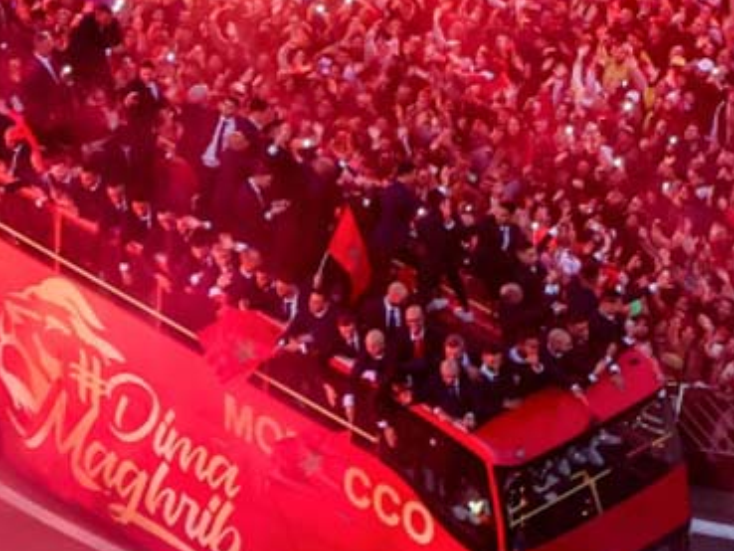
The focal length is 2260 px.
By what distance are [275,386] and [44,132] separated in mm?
3413

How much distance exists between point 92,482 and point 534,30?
6.61 metres

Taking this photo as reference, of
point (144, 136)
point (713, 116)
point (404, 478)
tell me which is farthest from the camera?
point (713, 116)

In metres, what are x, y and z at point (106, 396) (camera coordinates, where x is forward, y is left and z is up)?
(16.84, 1.95, -0.91)

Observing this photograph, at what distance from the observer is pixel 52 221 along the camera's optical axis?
1677 cm

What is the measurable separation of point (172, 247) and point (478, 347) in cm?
254

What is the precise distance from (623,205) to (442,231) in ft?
12.7

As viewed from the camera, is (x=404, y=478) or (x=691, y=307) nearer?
(x=404, y=478)

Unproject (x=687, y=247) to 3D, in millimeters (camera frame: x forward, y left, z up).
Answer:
(18682, -2643, 230)

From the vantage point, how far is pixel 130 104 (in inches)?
682

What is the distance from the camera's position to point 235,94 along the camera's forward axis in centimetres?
1996

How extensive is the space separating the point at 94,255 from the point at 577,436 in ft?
13.4

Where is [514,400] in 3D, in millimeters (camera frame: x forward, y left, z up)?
(14488, -943, -803)

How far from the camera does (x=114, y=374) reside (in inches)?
656

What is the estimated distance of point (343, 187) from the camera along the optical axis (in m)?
16.6

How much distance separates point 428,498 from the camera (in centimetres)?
1444

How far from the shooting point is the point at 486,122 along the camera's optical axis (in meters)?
20.4

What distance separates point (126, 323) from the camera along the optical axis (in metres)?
16.3

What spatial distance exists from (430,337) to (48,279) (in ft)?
11.2

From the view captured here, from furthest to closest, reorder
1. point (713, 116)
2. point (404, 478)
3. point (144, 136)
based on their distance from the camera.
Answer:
point (713, 116) → point (144, 136) → point (404, 478)

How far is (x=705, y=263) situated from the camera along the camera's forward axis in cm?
1857

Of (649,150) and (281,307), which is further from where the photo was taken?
(649,150)

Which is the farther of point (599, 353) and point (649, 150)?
point (649, 150)
